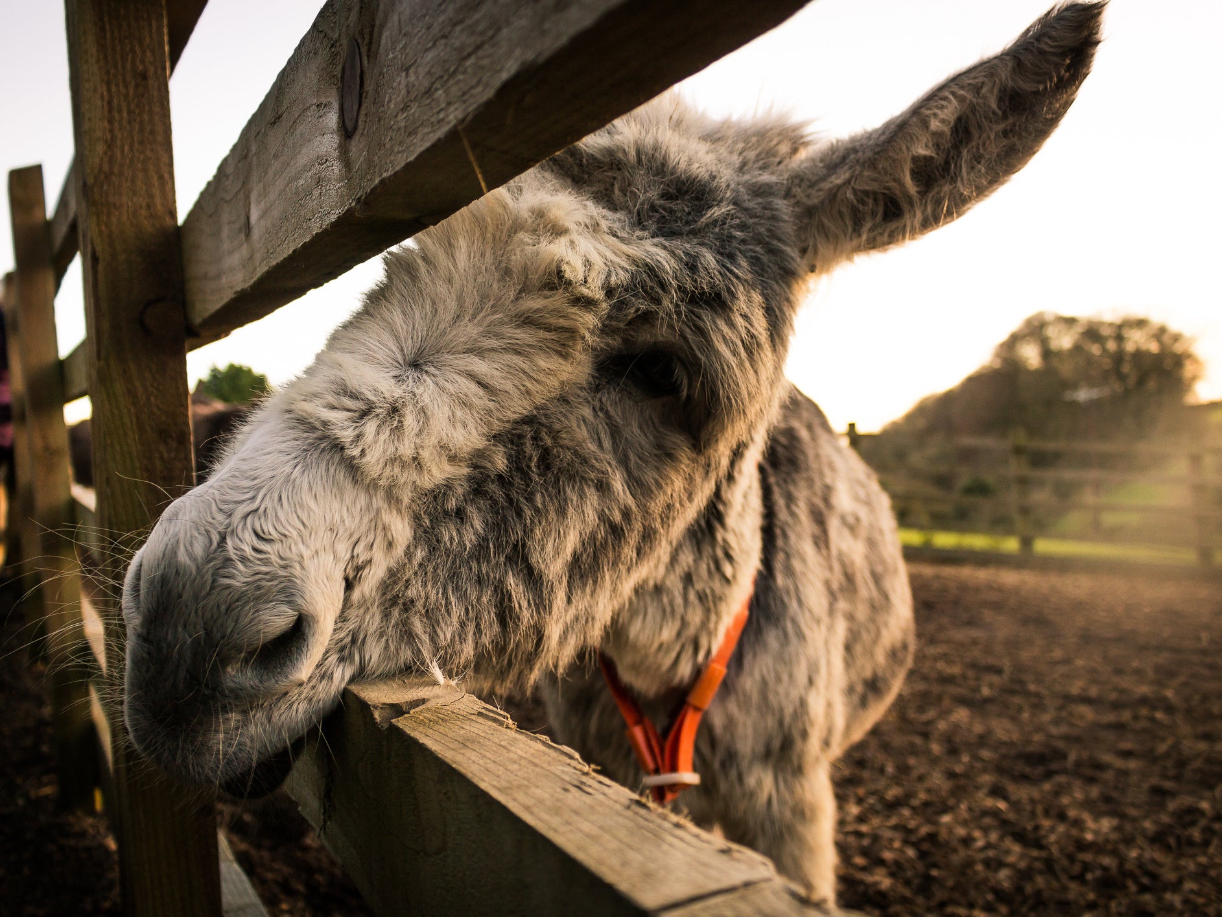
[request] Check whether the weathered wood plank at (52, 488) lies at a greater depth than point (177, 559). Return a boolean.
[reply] True
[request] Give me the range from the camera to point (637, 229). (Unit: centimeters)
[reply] 75.1 centimeters from the camera.
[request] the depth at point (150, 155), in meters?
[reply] About 0.761 meters from the camera.
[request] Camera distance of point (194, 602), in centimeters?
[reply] It's 55.1 centimeters away.
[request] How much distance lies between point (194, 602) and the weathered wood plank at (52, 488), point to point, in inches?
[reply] Just about 42.5 inches.
